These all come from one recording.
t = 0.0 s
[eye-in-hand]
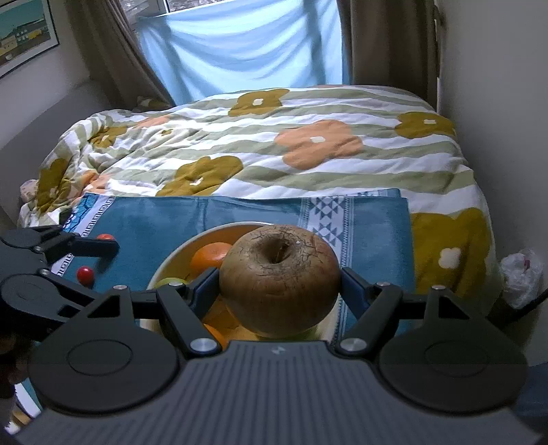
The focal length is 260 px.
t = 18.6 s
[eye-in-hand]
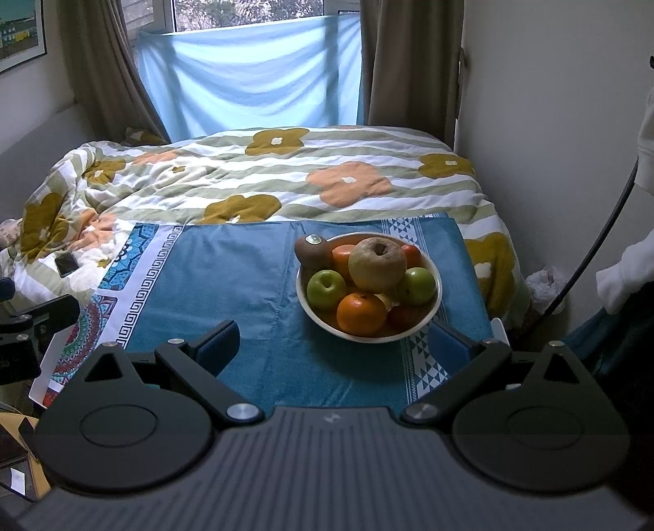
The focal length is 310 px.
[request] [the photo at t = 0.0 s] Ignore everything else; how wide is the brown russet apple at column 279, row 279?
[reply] ~6.1 centimetres
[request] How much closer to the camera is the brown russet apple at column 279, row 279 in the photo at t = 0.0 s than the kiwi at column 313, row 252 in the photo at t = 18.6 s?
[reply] 29.4 centimetres
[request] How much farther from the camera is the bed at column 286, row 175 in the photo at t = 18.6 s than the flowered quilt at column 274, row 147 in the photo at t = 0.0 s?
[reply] 25.1 centimetres
